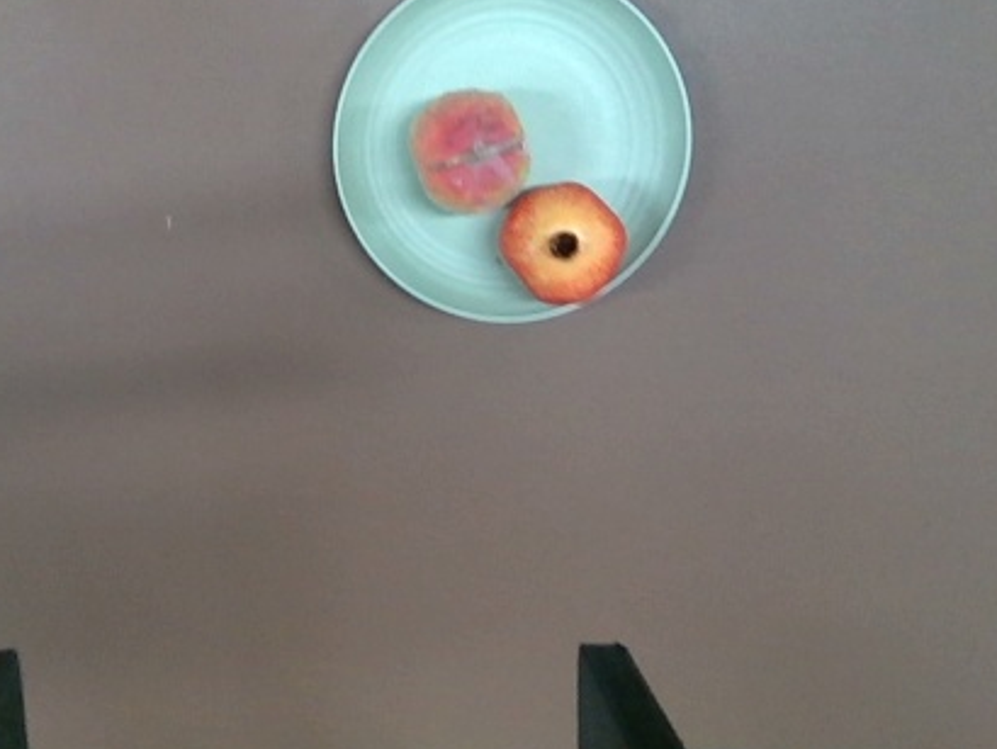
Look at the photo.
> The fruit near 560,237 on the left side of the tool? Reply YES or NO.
NO
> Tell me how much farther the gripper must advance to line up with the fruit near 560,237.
Along where the gripper points, the separation between its tips and the fruit near 560,237 is 40.8 centimetres.
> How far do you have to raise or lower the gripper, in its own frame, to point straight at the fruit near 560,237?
The up/down offset of the fruit near 560,237 from the tool axis, in the end effector's frame, is 6.2 centimetres up.
